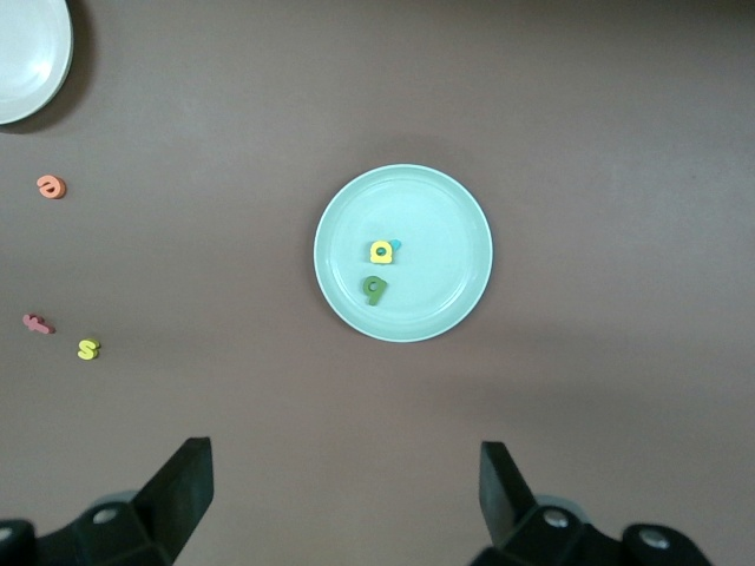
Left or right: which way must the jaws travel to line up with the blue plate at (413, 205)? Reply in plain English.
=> Horizontally, the blue plate is offset from the gripper to the right.
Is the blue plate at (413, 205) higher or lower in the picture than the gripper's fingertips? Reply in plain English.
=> The blue plate at (413, 205) is higher in the picture.
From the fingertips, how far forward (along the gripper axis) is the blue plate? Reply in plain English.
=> Depth-wise, along the approach, the blue plate lies in front of the fingers by 0.367 metres.
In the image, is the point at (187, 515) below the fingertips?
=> Yes.
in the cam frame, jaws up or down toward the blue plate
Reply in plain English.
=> In the wrist camera image, pointing straight at the blue plate requires the gripper to move up.
